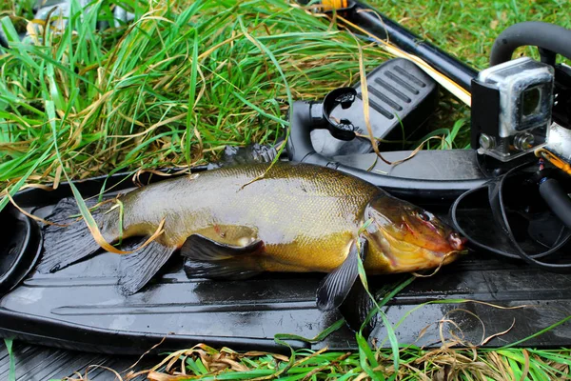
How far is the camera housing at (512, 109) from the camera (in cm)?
55.3
